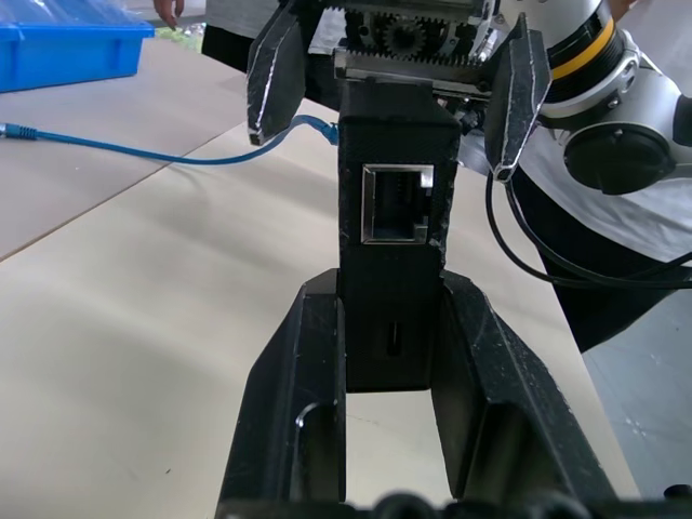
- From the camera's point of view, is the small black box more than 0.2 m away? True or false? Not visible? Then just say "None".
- false
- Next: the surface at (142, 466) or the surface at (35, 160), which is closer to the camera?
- the surface at (142, 466)
